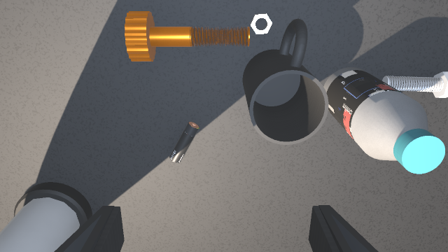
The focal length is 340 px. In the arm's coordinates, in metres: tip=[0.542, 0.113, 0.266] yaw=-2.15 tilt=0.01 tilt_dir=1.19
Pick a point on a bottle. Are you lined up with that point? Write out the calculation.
Bottle: pixel (383, 120)
Where the gripper would land: (219, 59)
Gap right in the picture ≈ 0.127 m
Gap up in the picture ≈ -0.023 m
Picture right, in the arm's axes = (cos(yaw), sin(yaw)) = (cos(-2.15), sin(-2.15)) = (-0.547, -0.837)
Picture up, in the arm's axes = (-sin(yaw), cos(yaw)) = (0.837, -0.547)
Move = gap right × picture right + gap up × picture up = 0.127 × (-0.547, -0.837) + (-0.023) × (0.837, -0.547) = (-0.089, -0.094) m
New position = tip + move = (0.542, 0.113) + (-0.089, -0.094) = (0.453, 0.019) m
Distance to move = √((-0.089)² + (-0.094)²) = 0.129 m
Lined up (within 0.02 m)? 0.129 ≥ 0.02, so no
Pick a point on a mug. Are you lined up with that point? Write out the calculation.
Mug: pixel (285, 95)
Where the gripper would land: (219, 59)
Gap right in the picture ≈ 0.074 m
Gap up in the picture ≈ -0.039 m
Picture right, in the arm's axes = (cos(yaw), sin(yaw)) = (cos(-2.15), sin(-2.15)) = (-0.547, -0.837)
Picture up, in the arm's axes = (-sin(yaw), cos(yaw)) = (0.837, -0.547)
Move = gap right × picture right + gap up × picture up = 0.074 × (-0.547, -0.837) + (-0.039) × (0.837, -0.547) = (-0.073, -0.041) m
New position = tip + move = (0.542, 0.113) + (-0.073, -0.041) = (0.469, 0.072) m
Distance to move = √((-0.073)² + (-0.041)²) = 0.084 m
Lined up (within 0.02 m)? 0.084 ≥ 0.02, so no
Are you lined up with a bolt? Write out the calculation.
Bolt: pixel (173, 36)
Where the gripper would land: (219, 59)
Gap right in the picture ≈ -0.044 m
Gap up in the picture ≈ 0.029 m
Picture right, in the arm's axes = (cos(yaw), sin(yaw)) = (cos(-2.15), sin(-2.15)) = (-0.547, -0.837)
Picture up, in the arm's axes = (-sin(yaw), cos(yaw)) = (0.837, -0.547)
Move = gap right × picture right + gap up × picture up = -0.044 × (-0.547, -0.837) + 0.029 × (0.837, -0.547) = (0.048, 0.021) m
New position = tip + move = (0.542, 0.113) + (0.048, 0.021) = (0.590, 0.134) m
Distance to move = √(0.048² + 0.021²) = 0.052 m
Lined up (within 0.02 m)? 0.052 ≥ 0.02, so no
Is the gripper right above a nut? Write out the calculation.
Nut: pixel (267, 23)
Where the gripper would land: (219, 59)
Gap right in the picture ≈ 0.049 m
Gap up in the picture ≈ 0.039 m
Picture right, in the arm's axes = (cos(yaw), sin(yaw)) = (cos(-2.15), sin(-2.15)) = (-0.547, -0.837)
Picture up, in the arm's axes = (-sin(yaw), cos(yaw)) = (0.837, -0.547)
Move = gap right × picture right + gap up × picture up = 0.049 × (-0.547, -0.837) + 0.039 × (0.837, -0.547) = (0.006, -0.062) m
New position = tip + move = (0.542, 0.113) + (0.006, -0.062) = (0.548, 0.051) m
Distance to move = √(0.006² + (-0.062)²) = 0.062 m
Lined up (within 0.02 m)? 0.062 ≥ 0.02, so no
